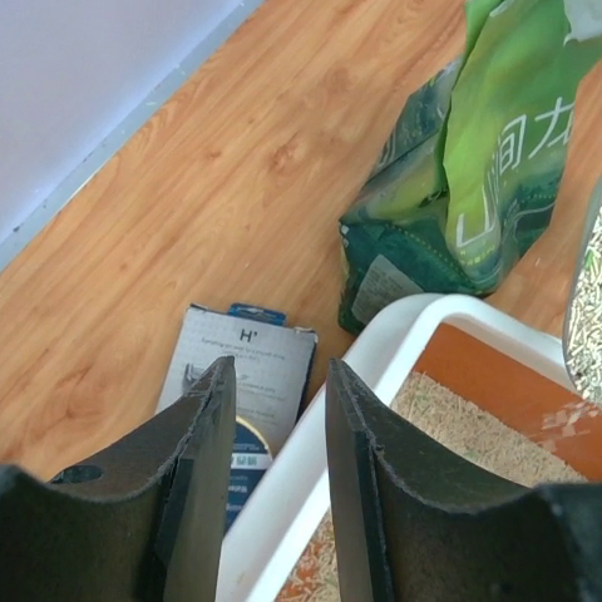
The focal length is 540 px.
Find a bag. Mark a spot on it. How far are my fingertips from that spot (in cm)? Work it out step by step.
Where the fingertips would meet: pixel (279, 369), depth ≈ 14.9 cm
Bag: pixel (445, 218), depth ≈ 30.6 cm
Ahead = object depth - fingertip depth = 30.6 - 14.9 = 15.7 cm
Right of the fingertips ≈ 9.2 cm
Down from the fingertips ≈ -6.7 cm
Distance = √(ahead² + right² + down²) = √(15.7² + 9.2² + (-6.7)²) = 19.4 cm
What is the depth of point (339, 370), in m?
0.132
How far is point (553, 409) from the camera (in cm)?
35.6
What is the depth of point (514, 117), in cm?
32.0
